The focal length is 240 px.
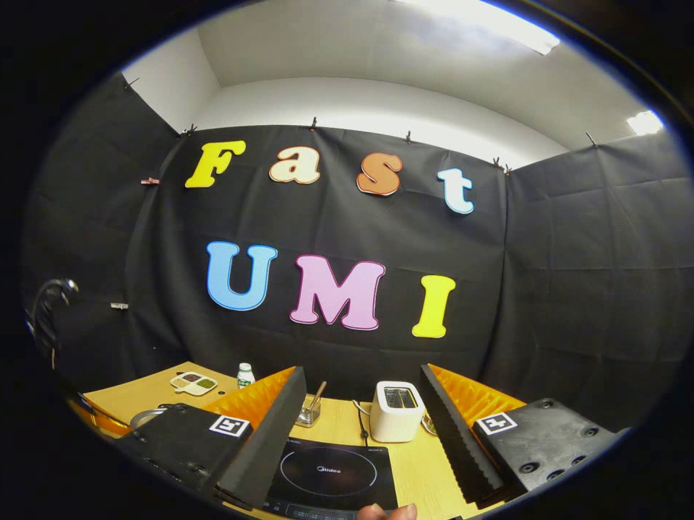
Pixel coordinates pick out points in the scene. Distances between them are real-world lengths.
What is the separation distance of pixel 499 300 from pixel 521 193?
0.731 m

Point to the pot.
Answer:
[148, 416]

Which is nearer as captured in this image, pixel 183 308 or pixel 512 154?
pixel 183 308

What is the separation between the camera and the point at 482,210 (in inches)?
42.30

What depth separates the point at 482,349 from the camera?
94.2cm

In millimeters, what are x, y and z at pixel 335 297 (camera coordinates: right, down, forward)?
(-48, 177, 966)

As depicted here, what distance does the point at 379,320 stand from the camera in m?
0.958

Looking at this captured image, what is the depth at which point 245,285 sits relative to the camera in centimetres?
94.6

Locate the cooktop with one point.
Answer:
(332,473)

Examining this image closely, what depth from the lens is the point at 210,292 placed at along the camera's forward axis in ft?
2.996

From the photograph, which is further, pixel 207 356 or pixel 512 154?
pixel 512 154

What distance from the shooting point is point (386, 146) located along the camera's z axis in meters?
1.159

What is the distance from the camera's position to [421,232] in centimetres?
103.5

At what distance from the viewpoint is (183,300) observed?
2.826 ft

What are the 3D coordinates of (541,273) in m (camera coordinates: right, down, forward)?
(0.897, 0.065, 0.801)

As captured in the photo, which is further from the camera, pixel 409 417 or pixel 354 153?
pixel 354 153

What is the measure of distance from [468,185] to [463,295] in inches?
27.11

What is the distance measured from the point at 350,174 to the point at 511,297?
1069 millimetres

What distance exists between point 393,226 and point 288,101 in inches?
50.64
